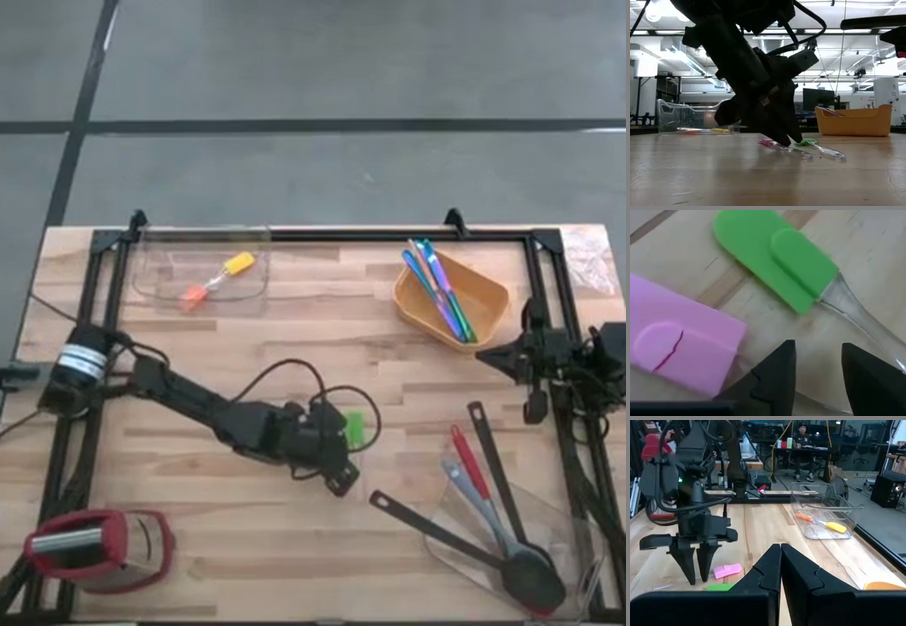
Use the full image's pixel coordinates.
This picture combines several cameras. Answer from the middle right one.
### left/right + up/down from the tool axis to the small green spatula seen at <772, 251>
(Unit: cm) Count right and down as positive.
[-2.0, -4.4]

### How far does the arm still need to advance before the fingertips are even with the small green spatula seen at <772, 251> (cm)?
0.6

### The small pink spatula seen at <653, 333> right of the gripper? (yes/no)
no

